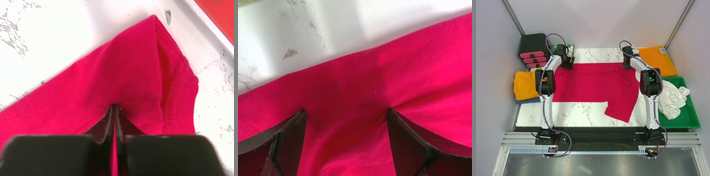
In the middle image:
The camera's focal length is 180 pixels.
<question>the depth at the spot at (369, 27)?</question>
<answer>About 13.1cm.</answer>
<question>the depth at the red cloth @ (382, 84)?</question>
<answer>About 13.8cm.</answer>
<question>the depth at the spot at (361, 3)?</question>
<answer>About 12.6cm.</answer>
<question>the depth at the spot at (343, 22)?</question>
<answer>About 13.0cm.</answer>
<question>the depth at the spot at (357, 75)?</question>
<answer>About 13.8cm.</answer>
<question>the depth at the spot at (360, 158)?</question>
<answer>About 15.8cm.</answer>
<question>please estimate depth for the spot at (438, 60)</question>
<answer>About 13.4cm.</answer>
